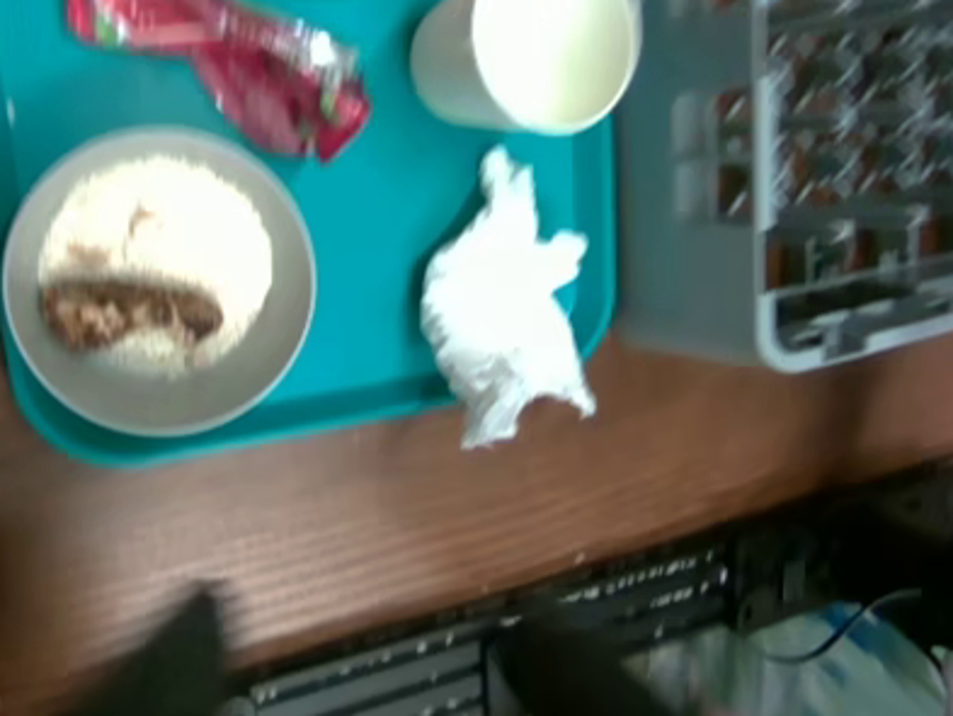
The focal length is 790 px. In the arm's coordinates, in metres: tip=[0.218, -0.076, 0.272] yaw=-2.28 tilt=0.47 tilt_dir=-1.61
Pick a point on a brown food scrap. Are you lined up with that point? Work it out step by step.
Brown food scrap: at (95, 309)
Going straight down, the gripper lands at: (152, 324)
Error right in the image ≈ -0.021 m
Error up in the image ≈ 0.007 m
Image right, in the arm's axes = (cos(yaw), sin(yaw)) = (cos(-2.28), sin(-2.28)) = (-0.651, -0.759)
Image up, in the arm's axes = (-sin(yaw), cos(yaw)) = (0.759, -0.651)
Move = error right · image right + error up · image up = -0.021 · (-0.651, -0.759) + 0.007 · (0.759, -0.651) = (0.019, 0.011) m
New position = tip + move = (0.218, -0.076) + (0.019, 0.011) = (0.237, -0.065) m
Distance to move = √(0.019² + 0.011²) = 0.022 m
Lined up (within 0.02 m)? 0.022 ≥ 0.02, so no
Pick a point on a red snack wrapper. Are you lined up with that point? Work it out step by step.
Red snack wrapper: at (144, 1)
Going straight down, the gripper lands at: (152, 324)
Error right in the image ≈ 0.003 m
Error up in the image ≈ 0.129 m
Image right, in the arm's axes = (cos(yaw), sin(yaw)) = (cos(-2.28), sin(-2.28)) = (-0.651, -0.759)
Image up, in the arm's axes = (-sin(yaw), cos(yaw)) = (0.759, -0.651)
Move = error right · image right + error up · image up = 0.003 · (-0.651, -0.759) + 0.129 · (0.759, -0.651) = (0.096, -0.086) m
New position = tip + move = (0.218, -0.076) + (0.096, -0.086) = (0.314, -0.162) m
Distance to move = √(0.096² + (-0.086)²) = 0.129 m
Lined up (within 0.02 m)? 0.129 ≥ 0.02, so no
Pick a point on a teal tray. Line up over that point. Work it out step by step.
Teal tray: at (52, 93)
Going straight down, the gripper lands at: (152, 324)
Error right in the image ≈ -0.034 m
Error up in the image ≈ 0.093 m
Image right, in the arm's axes = (cos(yaw), sin(yaw)) = (cos(-2.28), sin(-2.28)) = (-0.651, -0.759)
Image up, in the arm's axes = (-sin(yaw), cos(yaw)) = (0.759, -0.651)
Move = error right · image right + error up · image up = -0.034 · (-0.651, -0.759) + 0.093 · (0.759, -0.651) = (0.093, -0.035) m
New position = tip + move = (0.218, -0.076) + (0.093, -0.035) = (0.311, -0.111) m
Distance to move = √(0.093² + (-0.035)²) = 0.099 m
Lined up before moving (within 0.02 m)? 0.099 ≥ 0.02, so no
